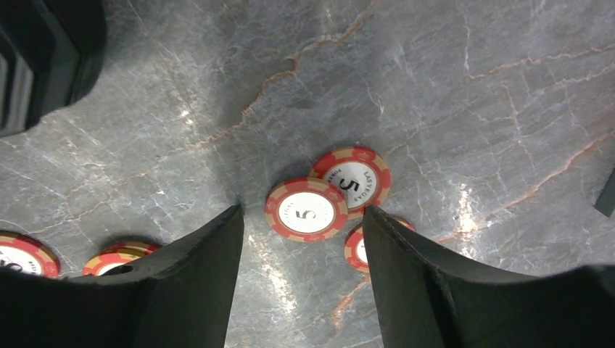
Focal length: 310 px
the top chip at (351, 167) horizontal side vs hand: right
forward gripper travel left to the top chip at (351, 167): 1.1 centimeters
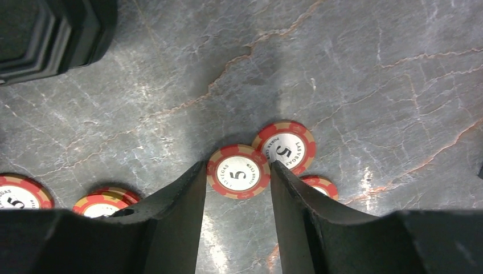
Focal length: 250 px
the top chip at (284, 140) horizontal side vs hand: right
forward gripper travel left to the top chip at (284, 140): 0.9 centimeters
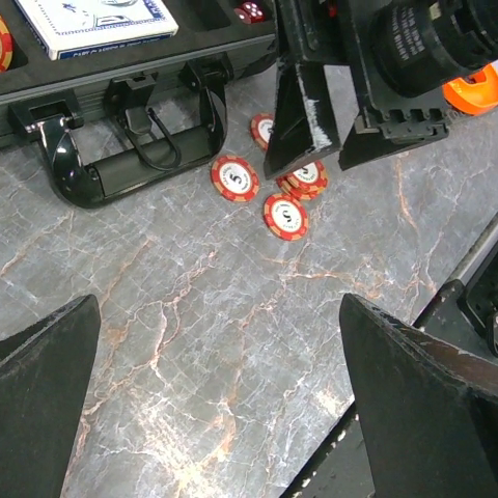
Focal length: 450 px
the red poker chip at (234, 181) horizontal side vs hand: right
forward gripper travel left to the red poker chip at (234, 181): 17.5 centimeters
